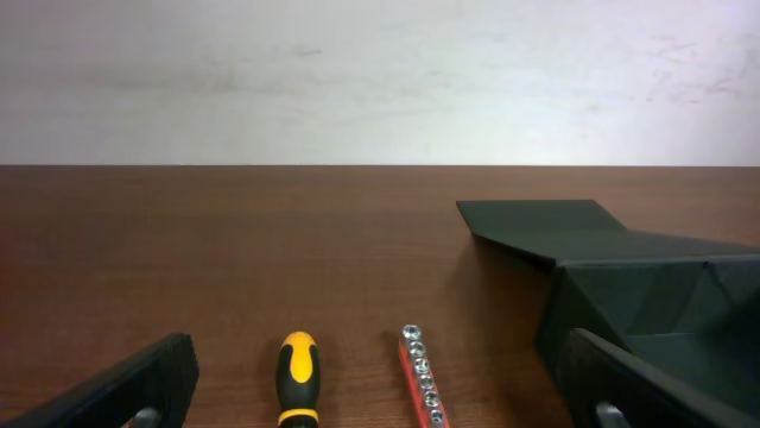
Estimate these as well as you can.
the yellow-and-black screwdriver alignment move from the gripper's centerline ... 0.055 meters to the left / 0.138 meters down
